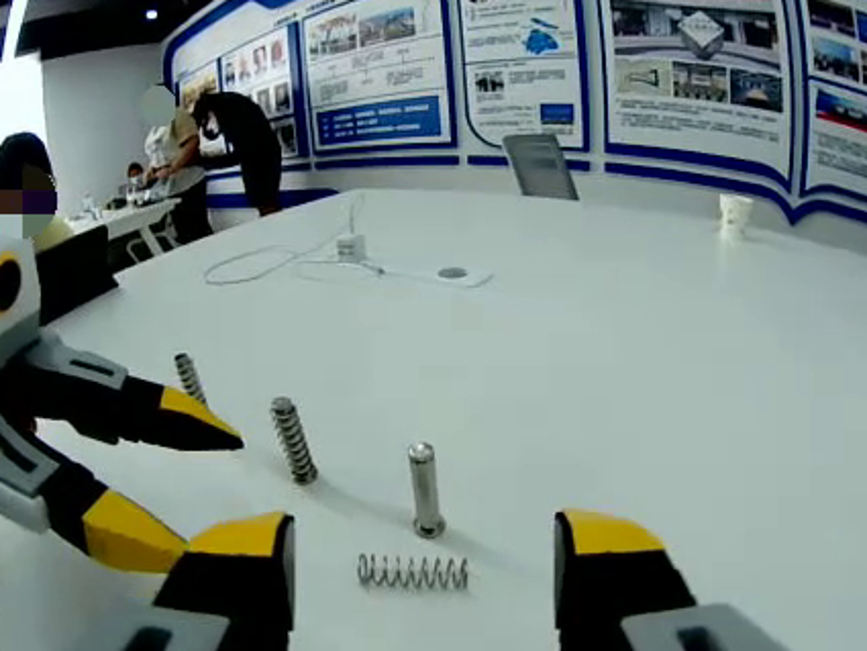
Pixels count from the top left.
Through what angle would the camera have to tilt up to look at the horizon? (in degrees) 26 degrees
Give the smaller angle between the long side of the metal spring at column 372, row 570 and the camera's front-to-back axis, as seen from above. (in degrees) 85 degrees
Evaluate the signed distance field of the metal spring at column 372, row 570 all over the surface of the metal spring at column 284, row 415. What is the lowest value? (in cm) 6.6 centimetres
